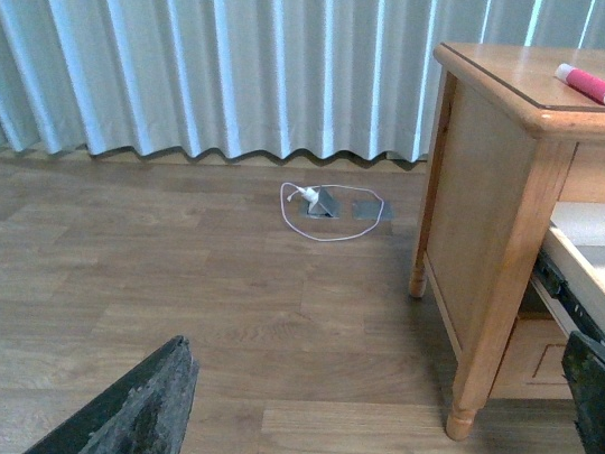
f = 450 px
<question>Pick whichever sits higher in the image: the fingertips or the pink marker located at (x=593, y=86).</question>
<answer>the pink marker located at (x=593, y=86)</answer>
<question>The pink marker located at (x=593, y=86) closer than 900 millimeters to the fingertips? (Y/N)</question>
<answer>Y</answer>
